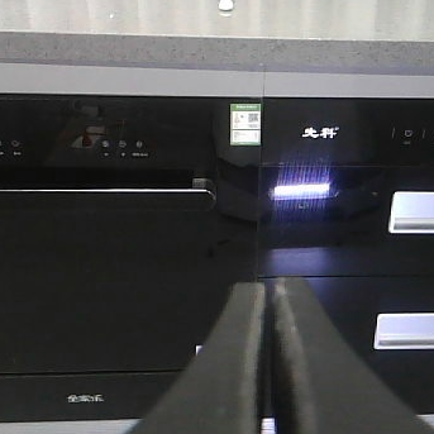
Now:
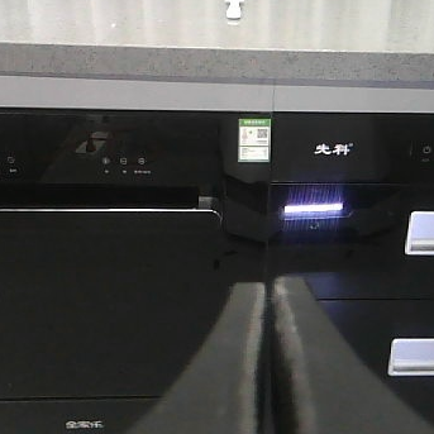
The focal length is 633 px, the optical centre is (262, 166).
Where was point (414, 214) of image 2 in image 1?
[397, 194]
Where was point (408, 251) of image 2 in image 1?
[391, 229]
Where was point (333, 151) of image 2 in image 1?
[320, 134]
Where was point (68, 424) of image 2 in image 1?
[70, 398]
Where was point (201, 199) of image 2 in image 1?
[196, 180]
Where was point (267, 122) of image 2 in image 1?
[258, 106]
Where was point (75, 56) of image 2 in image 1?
[76, 44]
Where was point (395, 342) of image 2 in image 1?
[380, 317]
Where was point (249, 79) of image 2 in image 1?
[241, 65]
